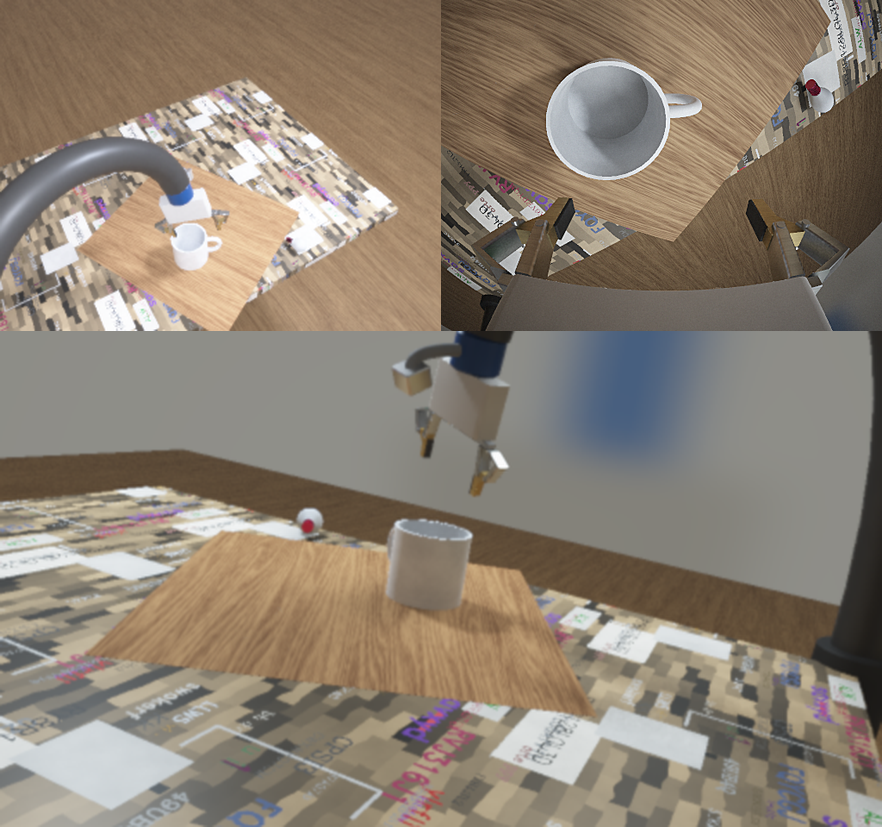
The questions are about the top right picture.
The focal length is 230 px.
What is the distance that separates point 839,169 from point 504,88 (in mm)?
2342

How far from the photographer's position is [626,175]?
0.571ft

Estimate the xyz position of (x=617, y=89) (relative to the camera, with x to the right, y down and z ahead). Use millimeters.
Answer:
(-44, -76, 214)

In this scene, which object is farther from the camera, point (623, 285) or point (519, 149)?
point (623, 285)

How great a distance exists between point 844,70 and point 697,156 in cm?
29.0

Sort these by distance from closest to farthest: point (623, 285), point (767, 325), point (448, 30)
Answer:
point (767, 325) → point (448, 30) → point (623, 285)

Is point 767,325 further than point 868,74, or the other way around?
point 868,74

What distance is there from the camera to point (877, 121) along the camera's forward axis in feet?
5.029

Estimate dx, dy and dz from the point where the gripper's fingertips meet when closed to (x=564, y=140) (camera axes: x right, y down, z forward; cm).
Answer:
(-7.8, -4.2, 5.2)

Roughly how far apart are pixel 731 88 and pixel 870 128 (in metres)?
2.375

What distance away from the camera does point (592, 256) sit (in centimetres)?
145.7

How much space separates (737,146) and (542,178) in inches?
9.72

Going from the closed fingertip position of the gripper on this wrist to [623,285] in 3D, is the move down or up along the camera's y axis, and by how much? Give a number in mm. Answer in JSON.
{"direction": "down", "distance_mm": 967}

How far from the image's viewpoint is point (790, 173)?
1.500 meters

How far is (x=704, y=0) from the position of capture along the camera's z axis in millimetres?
189

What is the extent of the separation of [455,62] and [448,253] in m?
0.339

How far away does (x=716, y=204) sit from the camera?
1.459 metres

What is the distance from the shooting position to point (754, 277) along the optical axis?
2171mm

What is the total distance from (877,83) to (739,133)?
2.268 meters

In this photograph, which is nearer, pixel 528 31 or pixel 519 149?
pixel 528 31

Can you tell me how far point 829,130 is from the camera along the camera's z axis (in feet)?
4.599

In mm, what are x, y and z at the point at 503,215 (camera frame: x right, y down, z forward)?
(-218, 69, 256)

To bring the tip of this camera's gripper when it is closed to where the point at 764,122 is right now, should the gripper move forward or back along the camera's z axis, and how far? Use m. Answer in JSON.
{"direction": "forward", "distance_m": 0.155}

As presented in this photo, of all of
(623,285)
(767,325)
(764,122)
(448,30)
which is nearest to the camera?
(767,325)

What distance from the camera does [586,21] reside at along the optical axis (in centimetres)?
17.8

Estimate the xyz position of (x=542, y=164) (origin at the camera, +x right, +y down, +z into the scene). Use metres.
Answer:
(-0.137, -0.001, 0.237)

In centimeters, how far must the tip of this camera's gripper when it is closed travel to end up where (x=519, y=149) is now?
19.3
